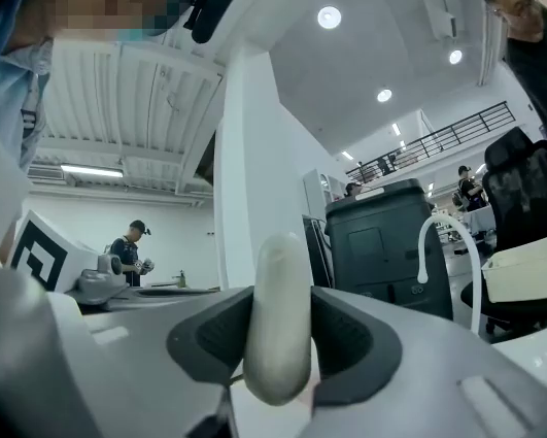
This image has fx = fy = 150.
- The spot at (192, 91) is how far from the camera, in metres? Digits only.
= 1.32
- Guess how far the spot at (397, 173) is from the lens. In metres, please. Digits only.
= 3.97
- Compute the depth of the spot at (414, 140) in camera coordinates. In metres, please. Digits only.
= 3.68
- Estimate depth: the spot at (407, 127). In metres, please. Digits only.
= 3.76
- I need to know: is the spot at (361, 120) over 2.8 m from the camera? Return a boolean.
= true
- Tell me the distance from the viewpoint to the spot at (285, 299). In metres, please. Digits only.
= 0.08
- What's the camera's distance to the spot at (252, 199), in metres? Digits only.
= 0.47
